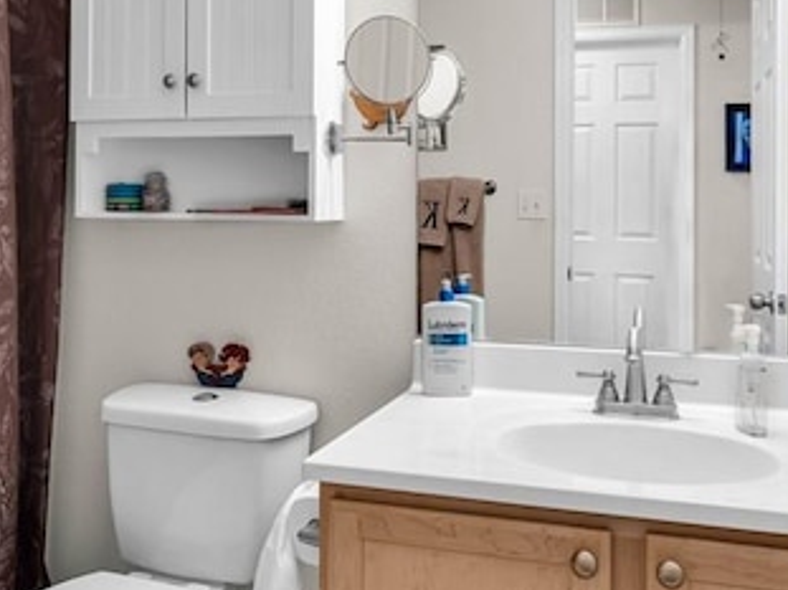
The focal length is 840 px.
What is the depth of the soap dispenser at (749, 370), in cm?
149.7
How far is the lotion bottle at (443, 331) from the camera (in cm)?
168.3
